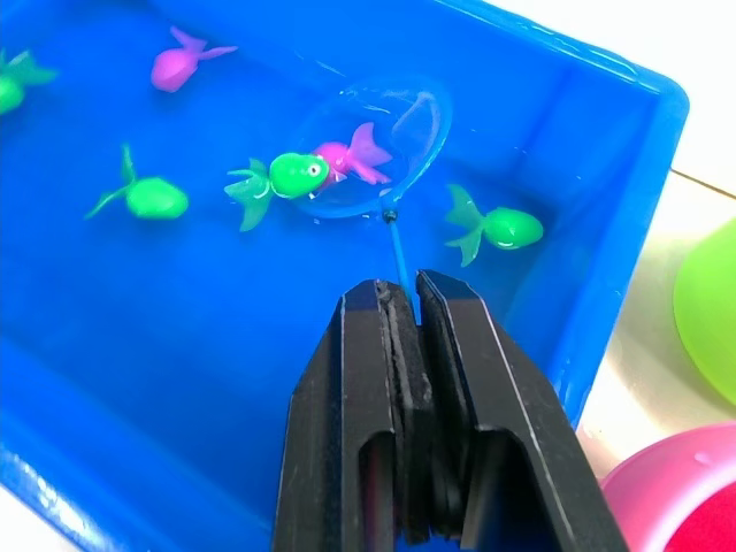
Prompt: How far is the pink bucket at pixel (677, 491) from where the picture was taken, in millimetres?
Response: ~103 mm

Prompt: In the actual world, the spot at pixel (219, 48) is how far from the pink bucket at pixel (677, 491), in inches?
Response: ~10.3 in

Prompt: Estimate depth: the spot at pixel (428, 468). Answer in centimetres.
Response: ~6.2 cm

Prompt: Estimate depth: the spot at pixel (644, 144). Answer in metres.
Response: ~0.150 m

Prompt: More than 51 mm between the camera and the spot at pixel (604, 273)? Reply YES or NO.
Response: YES

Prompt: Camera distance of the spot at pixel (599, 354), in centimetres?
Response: ~11.2 cm

